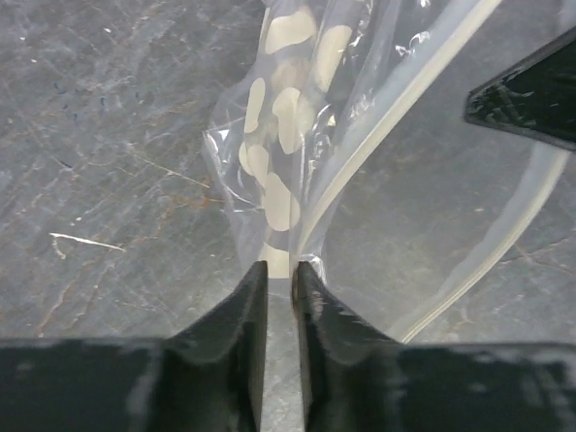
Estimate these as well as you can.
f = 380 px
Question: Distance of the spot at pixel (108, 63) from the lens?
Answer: ~33.3 centimetres

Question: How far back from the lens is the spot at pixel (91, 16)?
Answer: ~33.8 centimetres

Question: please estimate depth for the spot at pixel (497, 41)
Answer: ~31.5 centimetres

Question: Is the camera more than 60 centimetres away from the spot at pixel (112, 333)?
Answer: No

